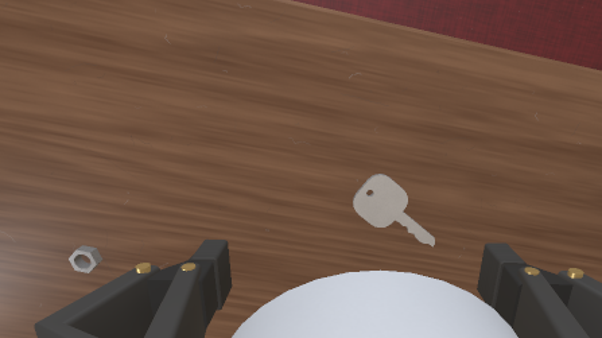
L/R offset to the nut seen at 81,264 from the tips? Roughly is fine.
15cm left or so.

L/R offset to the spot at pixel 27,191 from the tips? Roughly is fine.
17cm left or so.

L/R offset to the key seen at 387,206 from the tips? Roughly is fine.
2cm right or so.

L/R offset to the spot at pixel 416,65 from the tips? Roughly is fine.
3cm right or so.

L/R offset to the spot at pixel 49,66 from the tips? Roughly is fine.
15cm left or so.

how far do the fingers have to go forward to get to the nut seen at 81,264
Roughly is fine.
About 5cm along the axis.

